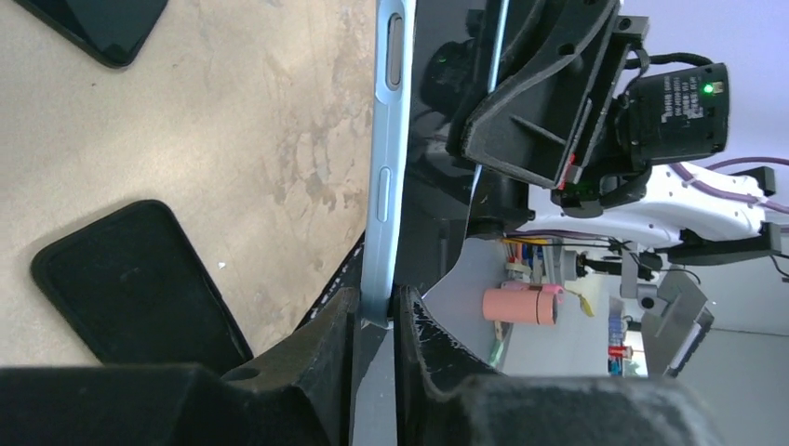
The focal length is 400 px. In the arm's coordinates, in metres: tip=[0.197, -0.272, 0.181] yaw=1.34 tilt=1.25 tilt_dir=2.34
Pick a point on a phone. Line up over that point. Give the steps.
Phone: at (390, 180)
Where the gripper would land: (137, 281)
Gap right in the picture ≈ -0.021 m, after correcting for the viewing angle (in raw pixels, the point is right of the landing spot)
Gap up in the picture ≈ 0.037 m
Picture right, in the arm's axes = (cos(yaw), sin(yaw)) = (cos(1.34), sin(1.34)) = (0.229, 0.973)
Picture up, in the arm's axes = (-sin(yaw), cos(yaw)) = (-0.973, 0.229)
Move = gap right × picture right + gap up × picture up = -0.021 × (0.229, 0.973) + 0.037 × (-0.973, 0.229) = (-0.041, -0.012) m
Target = tip + move = (0.197, -0.272) + (-0.041, -0.012) = (0.156, -0.284) m
Distance to move = √((-0.041)² + (-0.012)²) = 0.043 m
Lined up before the move (within 0.02 m)? 0.043 ≥ 0.02, so no
